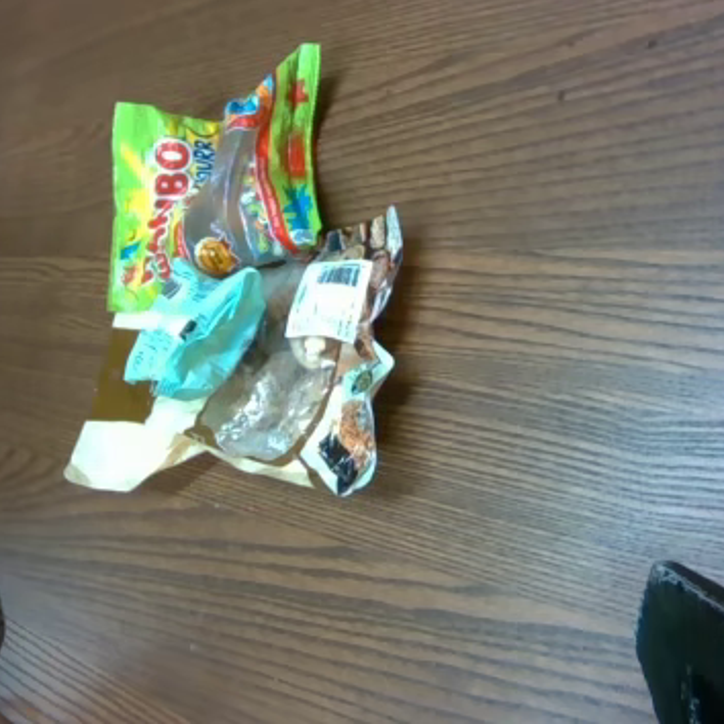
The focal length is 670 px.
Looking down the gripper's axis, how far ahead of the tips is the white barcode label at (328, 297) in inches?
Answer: 10.2 inches
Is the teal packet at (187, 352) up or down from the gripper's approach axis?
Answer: down
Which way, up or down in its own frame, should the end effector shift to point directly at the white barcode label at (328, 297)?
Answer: down
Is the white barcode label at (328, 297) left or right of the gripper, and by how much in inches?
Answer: right: 0.2 inches
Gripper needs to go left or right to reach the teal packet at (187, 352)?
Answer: left
